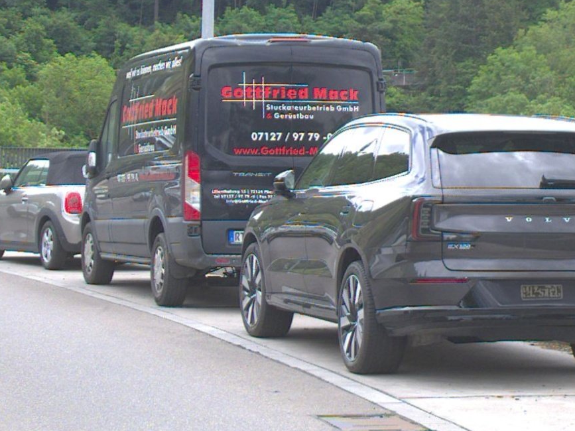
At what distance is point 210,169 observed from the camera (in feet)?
67.4

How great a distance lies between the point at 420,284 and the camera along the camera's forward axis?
14309 mm

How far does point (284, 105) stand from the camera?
20556 mm

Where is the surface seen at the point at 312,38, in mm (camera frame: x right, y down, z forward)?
(227, -1610, 20728)

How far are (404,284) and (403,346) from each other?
58 cm

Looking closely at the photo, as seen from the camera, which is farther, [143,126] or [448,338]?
[143,126]

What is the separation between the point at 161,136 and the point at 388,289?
7.67 meters

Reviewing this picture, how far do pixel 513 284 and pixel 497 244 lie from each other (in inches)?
10.6

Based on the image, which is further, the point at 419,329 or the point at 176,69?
the point at 176,69

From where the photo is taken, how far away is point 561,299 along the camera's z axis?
1436 cm

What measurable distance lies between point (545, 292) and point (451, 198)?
831 millimetres

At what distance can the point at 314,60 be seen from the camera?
20653mm

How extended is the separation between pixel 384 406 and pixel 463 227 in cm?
143

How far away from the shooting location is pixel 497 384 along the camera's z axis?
14901mm

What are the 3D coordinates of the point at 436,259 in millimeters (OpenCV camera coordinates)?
(937, 277, 14391)

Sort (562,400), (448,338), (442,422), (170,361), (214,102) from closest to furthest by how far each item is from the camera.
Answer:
(442,422) < (562,400) < (448,338) < (170,361) < (214,102)

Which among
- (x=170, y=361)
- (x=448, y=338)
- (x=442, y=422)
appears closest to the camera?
(x=442, y=422)

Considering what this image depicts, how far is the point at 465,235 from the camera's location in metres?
14.2

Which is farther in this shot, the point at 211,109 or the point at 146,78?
the point at 146,78

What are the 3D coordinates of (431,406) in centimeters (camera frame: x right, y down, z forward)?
(85, 113, 1351)

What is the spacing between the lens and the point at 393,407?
1343cm

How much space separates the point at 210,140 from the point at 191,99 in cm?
60

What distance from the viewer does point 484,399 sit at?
13.9 m
